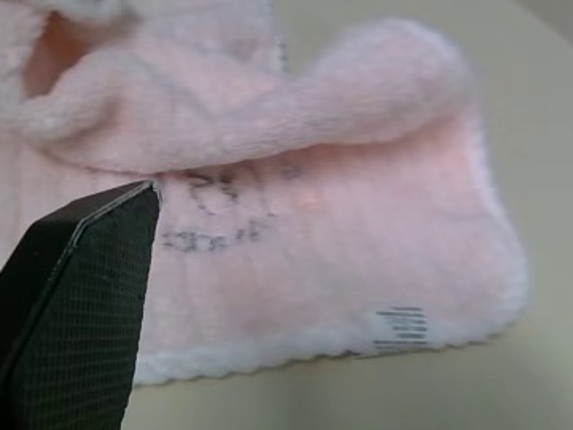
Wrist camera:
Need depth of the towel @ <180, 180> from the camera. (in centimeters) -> about 22.9 centimeters
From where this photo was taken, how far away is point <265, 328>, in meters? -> about 0.200 meters
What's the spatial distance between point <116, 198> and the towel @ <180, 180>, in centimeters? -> about 14.0 centimeters
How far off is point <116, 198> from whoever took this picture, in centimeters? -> about 9.0 centimeters
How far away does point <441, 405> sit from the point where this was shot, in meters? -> about 0.201 meters
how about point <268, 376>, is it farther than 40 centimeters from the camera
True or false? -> false
